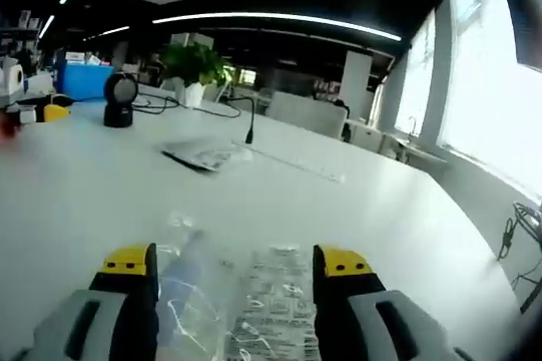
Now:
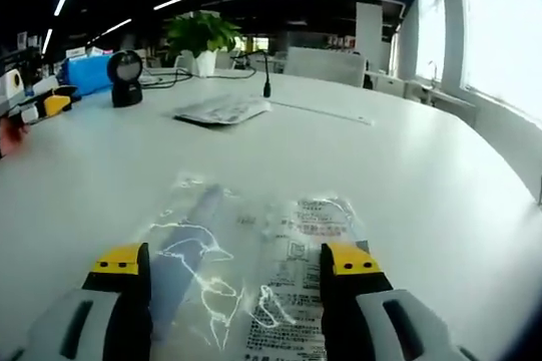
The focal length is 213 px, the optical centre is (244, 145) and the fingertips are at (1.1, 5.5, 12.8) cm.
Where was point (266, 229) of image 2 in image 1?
[242, 272]
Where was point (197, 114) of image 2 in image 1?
[184, 155]
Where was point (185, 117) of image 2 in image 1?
[173, 155]
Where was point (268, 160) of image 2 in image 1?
[246, 211]
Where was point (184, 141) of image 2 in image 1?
[170, 179]
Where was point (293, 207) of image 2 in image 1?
[265, 254]
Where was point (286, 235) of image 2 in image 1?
[258, 276]
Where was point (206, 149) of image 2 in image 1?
[190, 191]
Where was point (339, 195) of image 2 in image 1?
[307, 244]
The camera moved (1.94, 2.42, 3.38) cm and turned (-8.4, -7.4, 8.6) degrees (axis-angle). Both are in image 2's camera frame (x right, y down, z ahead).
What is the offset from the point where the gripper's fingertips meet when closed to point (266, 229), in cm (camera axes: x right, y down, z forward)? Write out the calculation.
In image 1: (242, 272)
Lens distortion: too large to triangulate
Depth by eye ≈ 14.0 cm
Right of the camera ≈ 1.6 cm
Down from the camera ≈ 5.9 cm
From the fingertips = (right, down, depth) − fingertips = (1.6, 5.9, 14.0) − (1.1, 5.5, 12.8) = (0.5, 0.4, 1.2) cm
If I closed now, would that point be between the fingertips? maybe
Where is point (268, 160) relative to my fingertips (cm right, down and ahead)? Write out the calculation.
In image 1: (246, 211)
Lens distortion: too large to triangulate
Depth by eye ≈ 23.3 cm
Right of the camera = (x − centre x) × depth ÷ focal length = (268 − 244) × 23.3 ÷ 213 = 2.6 cm
Down from the camera = (y − centre y) × depth ÷ focal length = (160 − 145) × 23.3 ÷ 213 = 1.6 cm
From the fingertips = (right, down, depth) − fingertips = (2.6, 1.6, 23.3) − (1.1, 5.5, 12.8) = (1.5, -3.9, 10.5) cm
If I closed now, would that point be between the fingertips? no
